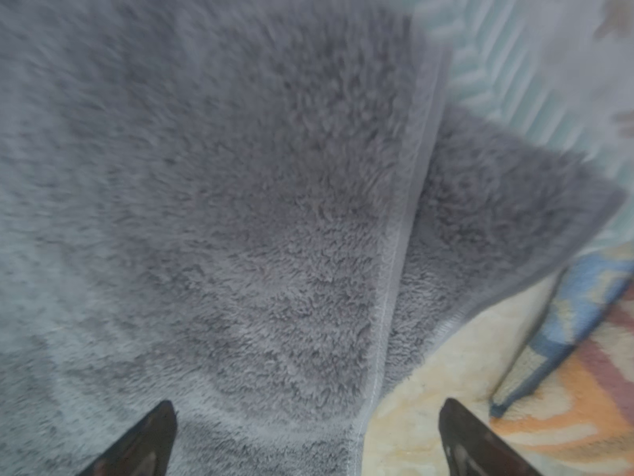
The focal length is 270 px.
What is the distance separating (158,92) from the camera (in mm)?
80

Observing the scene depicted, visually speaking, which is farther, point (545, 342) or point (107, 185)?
point (545, 342)

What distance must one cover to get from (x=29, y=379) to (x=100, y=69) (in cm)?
13.2

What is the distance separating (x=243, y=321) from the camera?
4.63 inches

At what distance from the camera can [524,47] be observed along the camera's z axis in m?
0.084

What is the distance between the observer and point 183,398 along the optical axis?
0.125 m

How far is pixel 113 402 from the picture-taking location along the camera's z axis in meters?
0.122

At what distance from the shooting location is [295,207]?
101 mm

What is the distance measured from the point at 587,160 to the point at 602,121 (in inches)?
0.43

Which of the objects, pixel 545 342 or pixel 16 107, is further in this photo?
pixel 545 342

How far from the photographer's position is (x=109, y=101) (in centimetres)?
8.0

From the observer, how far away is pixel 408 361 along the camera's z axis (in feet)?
0.410

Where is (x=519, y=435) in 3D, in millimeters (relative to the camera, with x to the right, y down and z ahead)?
(112, 102, 147)

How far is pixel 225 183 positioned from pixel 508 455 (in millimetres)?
108

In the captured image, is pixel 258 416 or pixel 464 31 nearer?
pixel 464 31

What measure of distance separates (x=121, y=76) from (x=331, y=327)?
0.113m

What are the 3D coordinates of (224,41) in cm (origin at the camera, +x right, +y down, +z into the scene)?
(-2.6, -5.1, 7.5)

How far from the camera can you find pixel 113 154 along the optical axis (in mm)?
90

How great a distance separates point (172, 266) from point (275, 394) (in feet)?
0.251

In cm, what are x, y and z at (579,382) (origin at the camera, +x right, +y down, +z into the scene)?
(12.4, 6.4, 12.7)

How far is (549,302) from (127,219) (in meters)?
0.193
